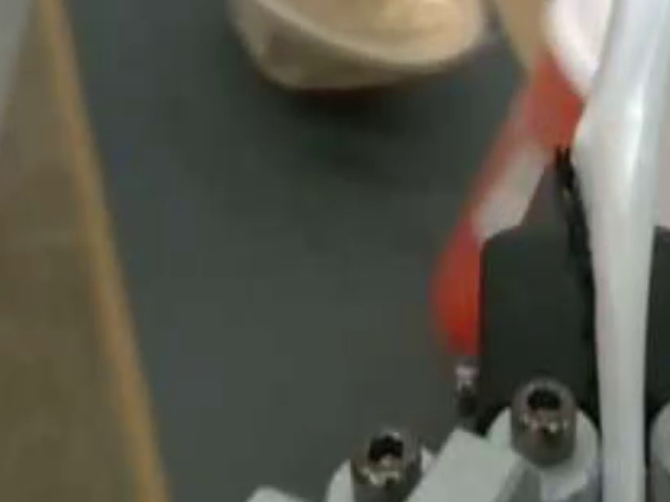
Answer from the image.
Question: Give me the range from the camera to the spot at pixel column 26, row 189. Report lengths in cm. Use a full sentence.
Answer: The spot at pixel column 26, row 189 appears at a camera distance of 140.5cm.

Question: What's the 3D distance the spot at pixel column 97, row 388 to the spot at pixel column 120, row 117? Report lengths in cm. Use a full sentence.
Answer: The estimated distance from the spot at pixel column 120, row 117 to the spot at pixel column 97, row 388 is 80.5cm.

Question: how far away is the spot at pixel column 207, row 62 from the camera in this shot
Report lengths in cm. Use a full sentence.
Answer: The z-distance from the camera to the spot at pixel column 207, row 62 is 58.7cm.

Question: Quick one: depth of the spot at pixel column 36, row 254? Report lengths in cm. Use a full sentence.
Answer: From where the picture was taken, the spot at pixel column 36, row 254 is about 135.1cm away.

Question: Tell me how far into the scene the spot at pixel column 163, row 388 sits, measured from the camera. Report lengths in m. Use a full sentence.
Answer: Measured from the camera, the spot at pixel column 163, row 388 is 0.458m away.

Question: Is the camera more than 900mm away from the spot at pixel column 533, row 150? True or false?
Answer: false

